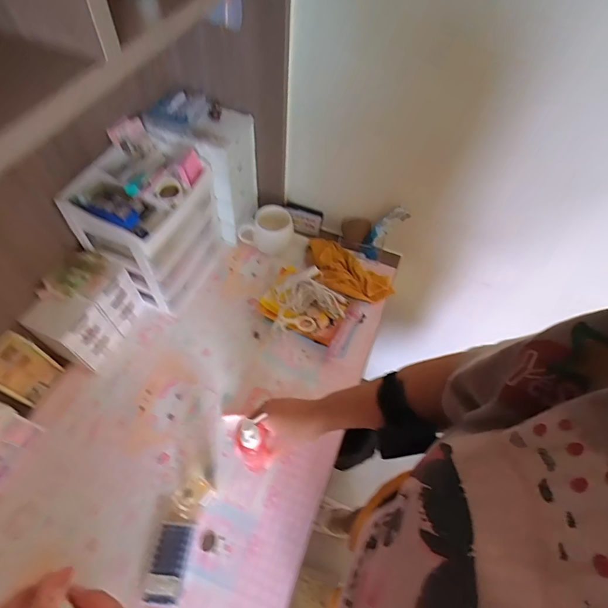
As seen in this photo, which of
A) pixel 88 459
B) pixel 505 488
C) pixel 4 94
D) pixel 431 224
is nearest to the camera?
pixel 505 488

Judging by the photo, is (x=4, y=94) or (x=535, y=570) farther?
(x=4, y=94)

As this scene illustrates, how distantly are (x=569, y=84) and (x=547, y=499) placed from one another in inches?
20.52

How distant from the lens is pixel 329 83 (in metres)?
0.653

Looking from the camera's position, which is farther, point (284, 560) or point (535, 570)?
point (284, 560)

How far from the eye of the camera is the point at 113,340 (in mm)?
721

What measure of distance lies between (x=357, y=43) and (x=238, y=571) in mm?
772

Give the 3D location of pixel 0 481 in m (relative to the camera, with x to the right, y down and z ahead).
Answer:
(-0.471, 0.276, 0.592)

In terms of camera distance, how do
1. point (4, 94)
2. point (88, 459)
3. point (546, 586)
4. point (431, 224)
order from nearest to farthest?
1. point (546, 586)
2. point (4, 94)
3. point (88, 459)
4. point (431, 224)

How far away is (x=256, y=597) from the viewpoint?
53.6 cm

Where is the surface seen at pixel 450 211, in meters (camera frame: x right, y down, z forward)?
(0.335, -0.212, 0.874)

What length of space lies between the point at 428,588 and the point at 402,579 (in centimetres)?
2.5

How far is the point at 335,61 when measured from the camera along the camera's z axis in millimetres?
602

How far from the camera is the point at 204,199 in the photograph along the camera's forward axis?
0.725m

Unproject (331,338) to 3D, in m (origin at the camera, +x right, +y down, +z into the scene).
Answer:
(0.052, 0.067, 0.728)

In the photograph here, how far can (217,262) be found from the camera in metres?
0.836

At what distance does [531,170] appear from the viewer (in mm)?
695

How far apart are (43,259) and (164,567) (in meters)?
0.500

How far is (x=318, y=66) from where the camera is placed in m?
0.638

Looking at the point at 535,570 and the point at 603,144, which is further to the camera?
the point at 603,144

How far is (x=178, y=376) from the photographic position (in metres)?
0.700

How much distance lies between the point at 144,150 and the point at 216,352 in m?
0.396

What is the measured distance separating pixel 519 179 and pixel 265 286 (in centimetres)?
54.4
